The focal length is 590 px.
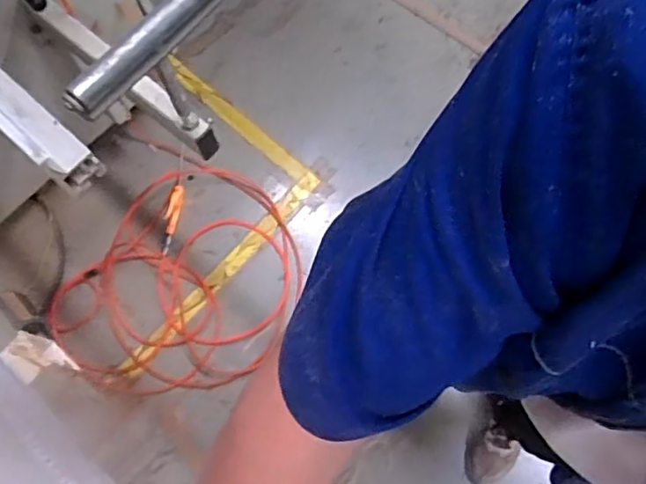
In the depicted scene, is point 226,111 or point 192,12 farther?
point 226,111

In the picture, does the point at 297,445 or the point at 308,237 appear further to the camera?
the point at 308,237

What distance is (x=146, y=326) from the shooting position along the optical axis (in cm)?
152.7

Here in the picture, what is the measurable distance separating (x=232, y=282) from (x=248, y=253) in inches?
3.61

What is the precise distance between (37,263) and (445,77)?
130.5 centimetres

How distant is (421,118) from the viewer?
5.677 feet

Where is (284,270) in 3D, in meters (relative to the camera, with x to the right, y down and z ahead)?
(-0.103, 0.077, 1.578)

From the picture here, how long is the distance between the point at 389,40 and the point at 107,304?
1.153 meters

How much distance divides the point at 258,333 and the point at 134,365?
0.326 meters

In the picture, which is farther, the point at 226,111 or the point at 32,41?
the point at 226,111

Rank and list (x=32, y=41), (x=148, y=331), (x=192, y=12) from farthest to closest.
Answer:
(x=148, y=331)
(x=32, y=41)
(x=192, y=12)

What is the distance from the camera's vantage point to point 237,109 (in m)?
1.778

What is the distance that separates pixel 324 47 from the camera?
1841 mm

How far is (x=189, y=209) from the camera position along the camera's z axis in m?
1.619

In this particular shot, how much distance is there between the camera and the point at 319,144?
1.739 meters

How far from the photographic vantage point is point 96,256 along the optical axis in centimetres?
165.8

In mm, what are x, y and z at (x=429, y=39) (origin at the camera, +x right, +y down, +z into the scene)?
(331, -632, 1830)

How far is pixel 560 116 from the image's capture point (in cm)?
19.1

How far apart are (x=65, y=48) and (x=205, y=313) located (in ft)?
2.314

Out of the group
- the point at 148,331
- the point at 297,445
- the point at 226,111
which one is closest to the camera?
the point at 297,445

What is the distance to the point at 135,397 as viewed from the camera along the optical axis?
142.9 cm

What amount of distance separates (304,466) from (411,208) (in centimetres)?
16.3

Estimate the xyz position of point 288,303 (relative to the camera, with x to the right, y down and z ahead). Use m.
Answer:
(-0.092, 0.161, 1.547)
